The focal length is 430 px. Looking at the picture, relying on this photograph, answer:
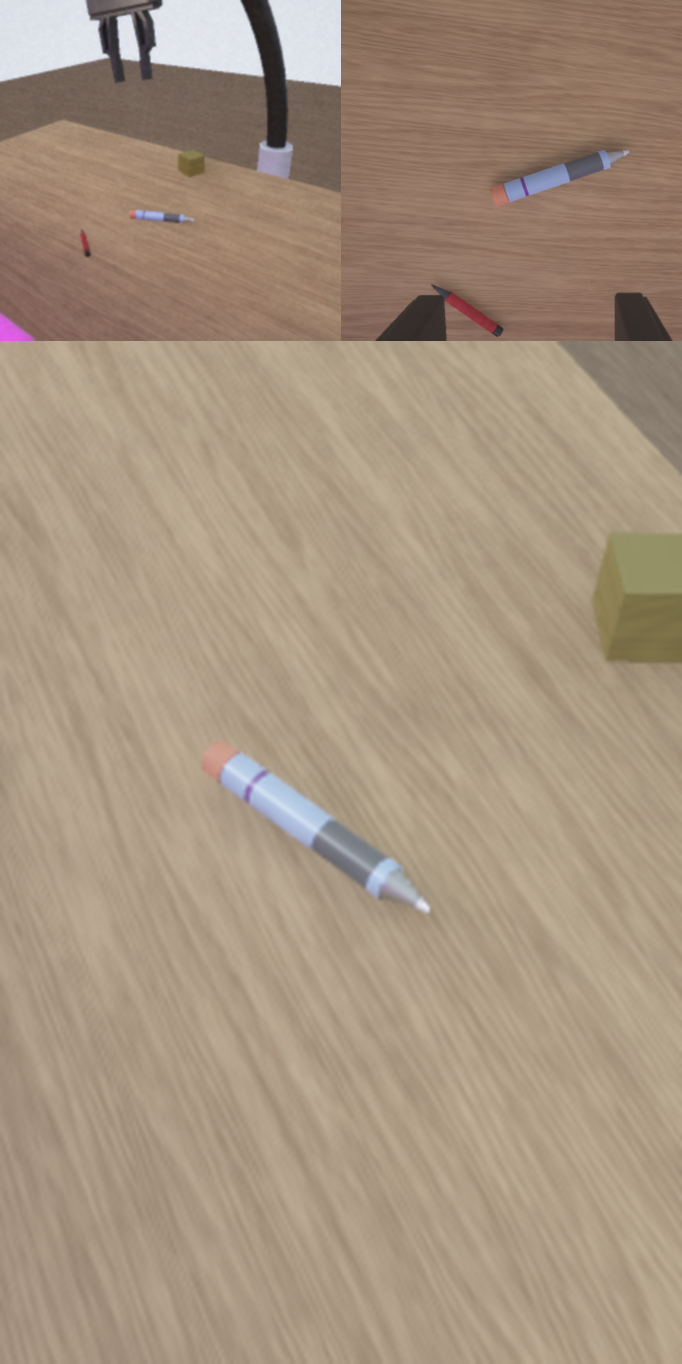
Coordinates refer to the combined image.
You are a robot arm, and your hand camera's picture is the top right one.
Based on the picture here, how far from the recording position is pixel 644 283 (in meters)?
0.432

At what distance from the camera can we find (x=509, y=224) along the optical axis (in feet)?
1.349

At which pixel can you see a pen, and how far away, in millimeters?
[470,311], 416 millimeters

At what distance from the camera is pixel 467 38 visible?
37.7 cm

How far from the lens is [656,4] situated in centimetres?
37.9

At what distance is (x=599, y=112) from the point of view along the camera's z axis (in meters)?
0.395

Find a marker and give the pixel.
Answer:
(555,176)

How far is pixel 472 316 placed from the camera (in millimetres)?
416

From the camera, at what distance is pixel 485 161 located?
39.8 cm

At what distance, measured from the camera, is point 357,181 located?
39.6 cm
